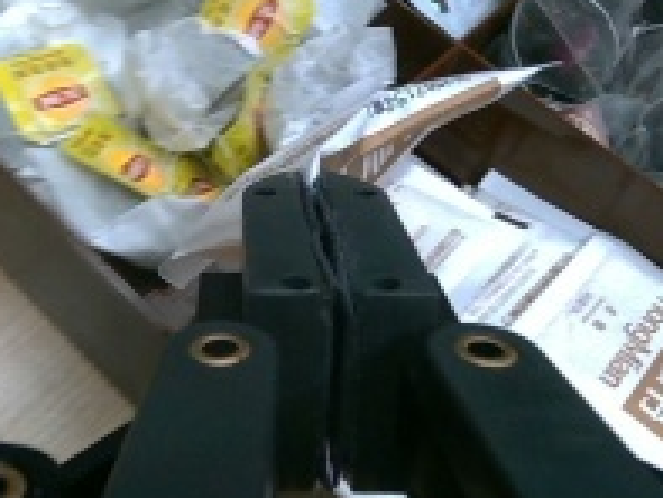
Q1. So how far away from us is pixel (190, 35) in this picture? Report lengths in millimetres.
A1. Its depth is about 195 millimetres.

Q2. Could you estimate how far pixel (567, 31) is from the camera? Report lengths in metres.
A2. Approximately 0.230 metres.

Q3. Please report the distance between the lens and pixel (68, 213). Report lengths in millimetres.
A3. It's roughly 158 millimetres from the lens.

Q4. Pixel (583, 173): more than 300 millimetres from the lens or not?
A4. no

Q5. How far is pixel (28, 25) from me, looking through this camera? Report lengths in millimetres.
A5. I'd estimate 200 millimetres.

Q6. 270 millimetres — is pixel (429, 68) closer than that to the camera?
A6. yes

